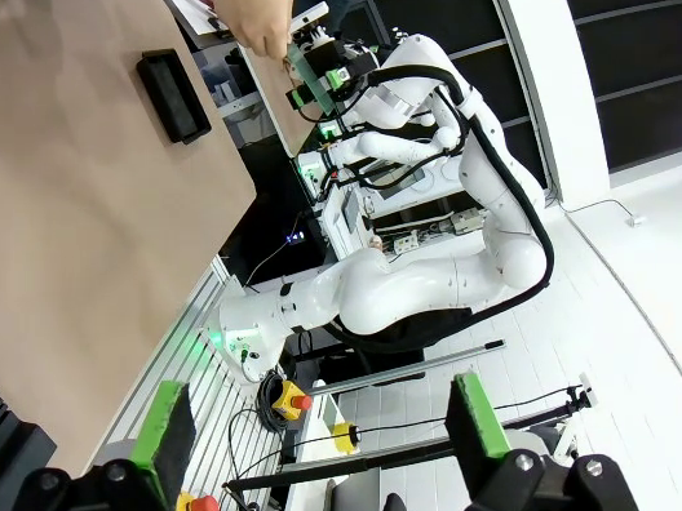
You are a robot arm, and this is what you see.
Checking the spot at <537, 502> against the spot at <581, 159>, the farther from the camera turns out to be the spot at <581, 159>.
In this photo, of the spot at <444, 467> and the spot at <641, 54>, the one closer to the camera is the spot at <444, 467>.
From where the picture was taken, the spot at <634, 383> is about 2.6 metres away.
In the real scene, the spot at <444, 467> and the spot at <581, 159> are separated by 3.6 metres, point to point.
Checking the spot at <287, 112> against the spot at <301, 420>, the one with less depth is the spot at <301, 420>.
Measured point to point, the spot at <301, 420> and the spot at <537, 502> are 1.2 metres apart.
